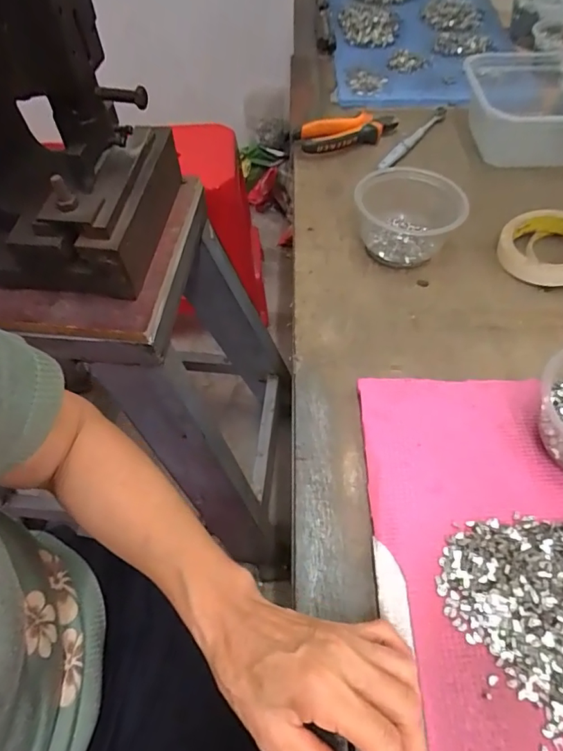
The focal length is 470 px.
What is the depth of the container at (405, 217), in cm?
52.1
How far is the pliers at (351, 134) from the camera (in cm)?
65.8
